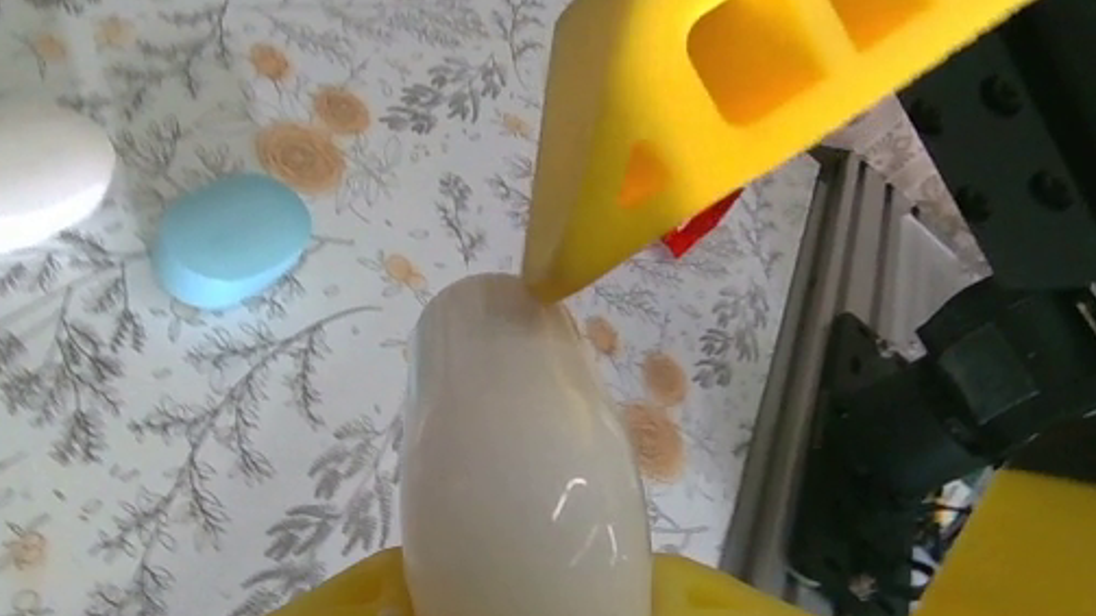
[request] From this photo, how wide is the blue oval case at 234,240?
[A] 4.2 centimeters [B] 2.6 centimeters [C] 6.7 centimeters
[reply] [A] 4.2 centimeters
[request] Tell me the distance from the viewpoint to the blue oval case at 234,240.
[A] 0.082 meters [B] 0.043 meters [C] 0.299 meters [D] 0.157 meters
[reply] [C] 0.299 meters
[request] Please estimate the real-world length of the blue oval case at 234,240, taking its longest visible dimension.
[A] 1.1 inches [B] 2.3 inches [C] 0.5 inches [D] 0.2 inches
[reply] [B] 2.3 inches
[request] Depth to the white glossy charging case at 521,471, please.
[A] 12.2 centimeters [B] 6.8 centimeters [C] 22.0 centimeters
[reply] [B] 6.8 centimeters
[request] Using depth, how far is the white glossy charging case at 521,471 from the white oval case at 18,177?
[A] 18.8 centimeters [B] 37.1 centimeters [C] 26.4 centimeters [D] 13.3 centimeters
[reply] [C] 26.4 centimeters
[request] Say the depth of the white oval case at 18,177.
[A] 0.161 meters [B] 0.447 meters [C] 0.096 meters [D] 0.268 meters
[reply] [D] 0.268 meters
